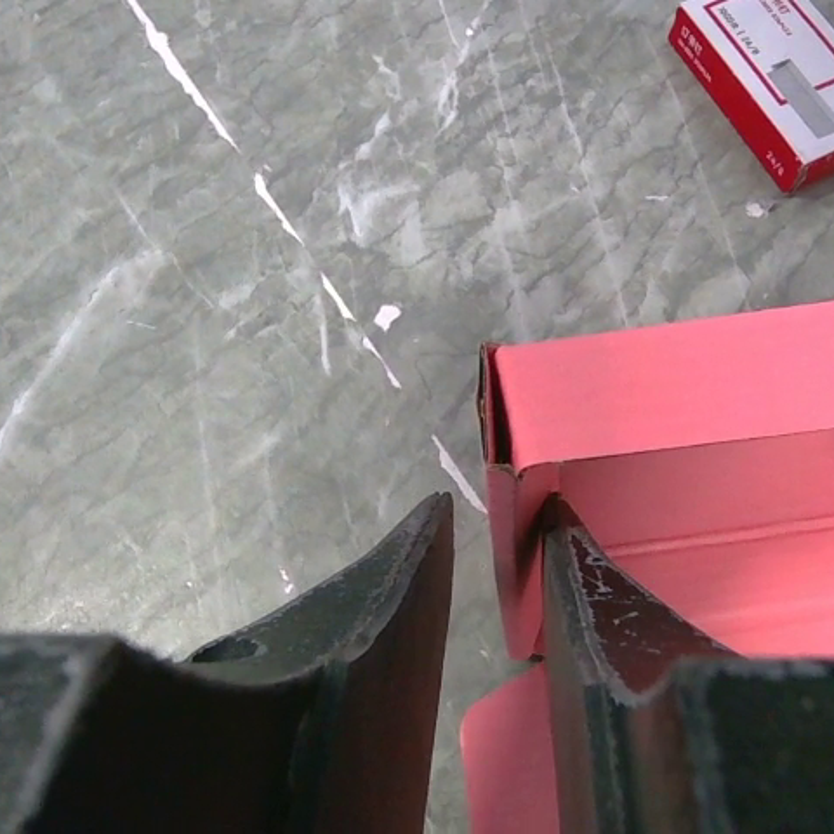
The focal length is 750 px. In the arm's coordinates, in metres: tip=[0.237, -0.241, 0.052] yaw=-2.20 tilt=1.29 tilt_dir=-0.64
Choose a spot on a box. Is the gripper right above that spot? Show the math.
Box: at (814, 113)
Going straight down, the gripper lands at: (497, 509)
Gap right in the image ≈ 0.087 m
Gap up in the image ≈ 0.125 m
Image right, in the arm's axes = (cos(yaw), sin(yaw)) = (cos(-2.20), sin(-2.20)) = (-0.589, -0.808)
Image up, in the arm's axes = (-sin(yaw), cos(yaw)) = (0.808, -0.589)
Move = gap right × image right + gap up × image up = 0.087 × (-0.589, -0.808) + 0.125 × (0.808, -0.589) = (0.050, -0.144) m
New position = tip + move = (0.237, -0.241) + (0.050, -0.144) = (0.287, -0.385) m
Distance to move = √(0.050² + (-0.144)²) = 0.152 m
Lined up (within 0.02 m)? 0.152 ≥ 0.02, so no
